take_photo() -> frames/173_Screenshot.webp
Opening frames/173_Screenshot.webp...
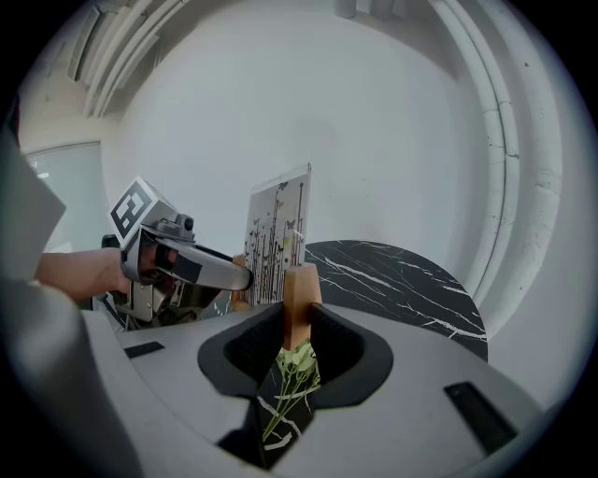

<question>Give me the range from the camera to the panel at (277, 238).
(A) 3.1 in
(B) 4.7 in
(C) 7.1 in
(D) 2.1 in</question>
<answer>(B) 4.7 in</answer>
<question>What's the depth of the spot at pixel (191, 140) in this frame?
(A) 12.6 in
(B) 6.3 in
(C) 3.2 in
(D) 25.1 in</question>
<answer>(D) 25.1 in</answer>
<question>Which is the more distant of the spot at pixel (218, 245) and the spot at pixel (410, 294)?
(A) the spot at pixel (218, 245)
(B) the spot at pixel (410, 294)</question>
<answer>(A) the spot at pixel (218, 245)</answer>
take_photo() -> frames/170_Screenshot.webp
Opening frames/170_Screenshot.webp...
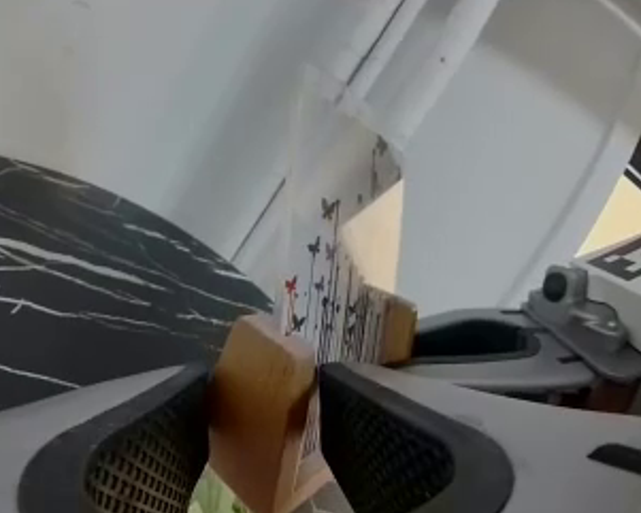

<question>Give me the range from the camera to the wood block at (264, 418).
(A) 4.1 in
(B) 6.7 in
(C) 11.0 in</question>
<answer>(A) 4.1 in</answer>
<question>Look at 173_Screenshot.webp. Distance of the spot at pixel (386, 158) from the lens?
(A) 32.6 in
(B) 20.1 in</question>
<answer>(B) 20.1 in</answer>
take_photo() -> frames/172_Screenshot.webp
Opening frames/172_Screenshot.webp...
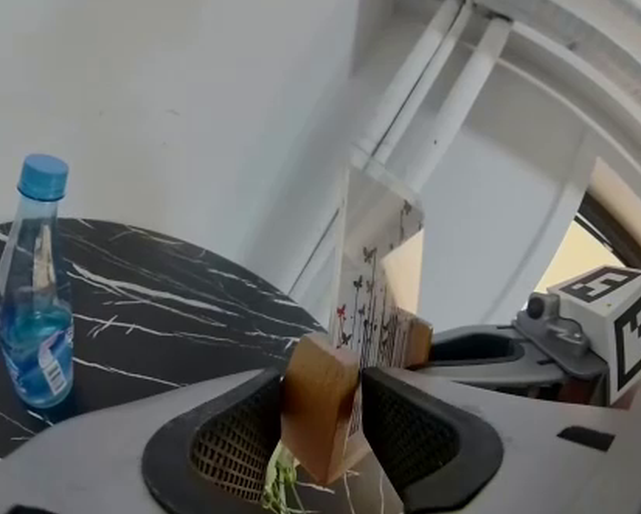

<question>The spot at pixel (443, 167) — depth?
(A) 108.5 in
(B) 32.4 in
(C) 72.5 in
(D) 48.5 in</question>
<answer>(B) 32.4 in</answer>
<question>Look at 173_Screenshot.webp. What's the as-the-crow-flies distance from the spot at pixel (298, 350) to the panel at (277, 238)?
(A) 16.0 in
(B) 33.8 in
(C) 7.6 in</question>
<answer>(C) 7.6 in</answer>
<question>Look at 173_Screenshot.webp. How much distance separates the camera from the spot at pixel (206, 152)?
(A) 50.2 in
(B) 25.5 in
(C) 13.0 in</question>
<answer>(B) 25.5 in</answer>
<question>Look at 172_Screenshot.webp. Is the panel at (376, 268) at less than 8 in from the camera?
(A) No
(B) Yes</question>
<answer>(B) Yes</answer>
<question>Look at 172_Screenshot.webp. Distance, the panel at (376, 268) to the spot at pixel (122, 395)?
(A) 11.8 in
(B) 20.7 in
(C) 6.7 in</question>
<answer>(A) 11.8 in</answer>
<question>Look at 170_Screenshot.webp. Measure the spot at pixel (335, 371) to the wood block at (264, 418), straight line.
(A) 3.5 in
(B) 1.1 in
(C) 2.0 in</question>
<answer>(B) 1.1 in</answer>
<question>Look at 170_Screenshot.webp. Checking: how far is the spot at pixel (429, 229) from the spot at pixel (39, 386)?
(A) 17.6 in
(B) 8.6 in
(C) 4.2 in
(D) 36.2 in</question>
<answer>(D) 36.2 in</answer>
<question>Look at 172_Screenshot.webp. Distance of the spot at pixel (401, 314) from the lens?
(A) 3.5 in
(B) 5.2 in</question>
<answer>(B) 5.2 in</answer>
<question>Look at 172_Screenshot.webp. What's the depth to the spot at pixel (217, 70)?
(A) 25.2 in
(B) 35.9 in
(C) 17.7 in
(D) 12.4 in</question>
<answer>(C) 17.7 in</answer>
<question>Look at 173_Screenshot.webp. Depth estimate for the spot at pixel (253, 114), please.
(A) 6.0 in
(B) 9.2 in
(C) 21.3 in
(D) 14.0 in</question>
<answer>(C) 21.3 in</answer>
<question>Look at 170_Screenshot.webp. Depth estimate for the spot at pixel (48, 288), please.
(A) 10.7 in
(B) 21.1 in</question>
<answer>(A) 10.7 in</answer>
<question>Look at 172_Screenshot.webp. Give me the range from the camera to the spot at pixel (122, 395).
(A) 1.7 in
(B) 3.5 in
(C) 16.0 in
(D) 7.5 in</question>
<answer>(D) 7.5 in</answer>
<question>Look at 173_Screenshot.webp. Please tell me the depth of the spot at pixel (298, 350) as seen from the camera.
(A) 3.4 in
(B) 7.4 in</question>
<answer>(B) 7.4 in</answer>
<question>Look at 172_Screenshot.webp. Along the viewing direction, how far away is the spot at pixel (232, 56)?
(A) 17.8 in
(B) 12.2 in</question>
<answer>(A) 17.8 in</answer>
